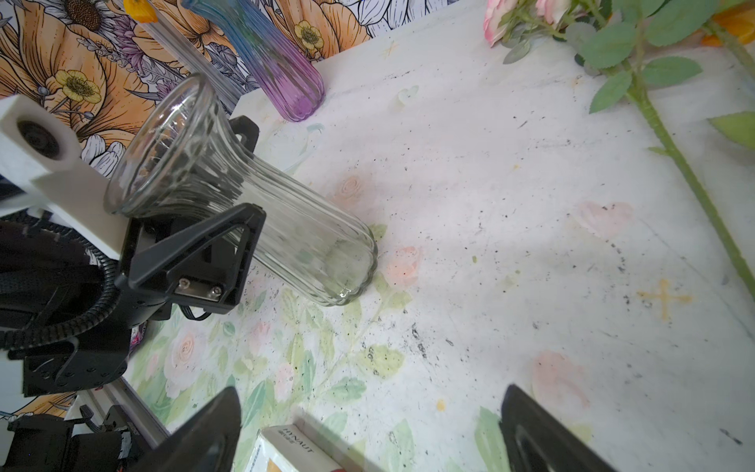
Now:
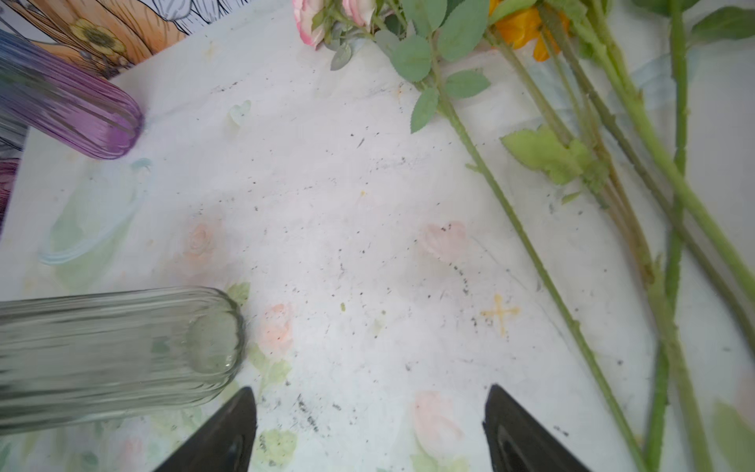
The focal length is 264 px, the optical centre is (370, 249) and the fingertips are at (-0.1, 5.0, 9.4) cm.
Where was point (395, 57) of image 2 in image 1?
[586, 46]
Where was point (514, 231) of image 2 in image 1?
[702, 219]
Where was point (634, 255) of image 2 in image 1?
out of view
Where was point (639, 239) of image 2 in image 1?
out of view
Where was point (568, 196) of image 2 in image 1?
out of view
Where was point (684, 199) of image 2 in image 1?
out of view
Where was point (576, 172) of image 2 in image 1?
out of view
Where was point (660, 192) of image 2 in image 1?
out of view
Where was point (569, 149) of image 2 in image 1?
out of view
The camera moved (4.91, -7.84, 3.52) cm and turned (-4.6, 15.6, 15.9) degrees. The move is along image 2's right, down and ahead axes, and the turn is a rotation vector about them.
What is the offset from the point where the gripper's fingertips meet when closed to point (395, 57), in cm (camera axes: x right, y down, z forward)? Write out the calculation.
Match in image 1: (586, 46)
Lens distortion: small
Corrected for the turn = (586, 46) rotated by (4.6, -15.6, -15.9) degrees = (439, 2)
Parallax in y = 2 - 57 = -55 px
Pixels from centre = 2 - 249 = -247 px
Depth = (focal length · move down - pixels from centre · move ahead) / parallax = (264 · (-7.84) - (-247) · 3.52) / (-55) = (-2069.76 - (-869.44)) / (-55) = -1200.32 / (-55) = 21.8 cm
Right of the camera ≈ 2.1 cm
Down from the camera ≈ -14.9 cm
From the fingertips = (right, down, depth) - fingertips = (2.1, -14.9, 21.8) - (-0.1, 5.0, 9.4) = (2.2, -19.9, 12.4) cm
Between the fingers? no
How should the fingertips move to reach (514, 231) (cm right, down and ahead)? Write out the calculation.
Match in image 1: (702, 219)
Lens distortion: small
Corrected for the turn = (702, 219) rotated by (4.6, -15.6, -15.9) degrees = (549, 144)
Parallax in y = 144 - 231 = -87 px
Pixels from centre = 144 - 249 = -105 px
Depth = (focal length · move down - pixels from centre · move ahead) / parallax = (264 · (-7.84) - (-105) · 3.52) / (-87) = (-2069.76 - (-369.6)) / (-87) = -1700.16 / (-87) = 19.5 cm
Right of the camera = (x - centre x) · depth / focal length = (514 - 370) · 19.5 / 264 = 10.6 cm
Down from the camera = (y - centre y) · depth / focal length = (231 - 249) · 19.5 / 264 = -1.3 cm
From the fingertips = (right, down, depth) - fingertips = (10.6, -1.3, 19.5) - (-0.1, 5.0, 9.4) = (10.7, -6.3, 10.1) cm
Between the fingers? no
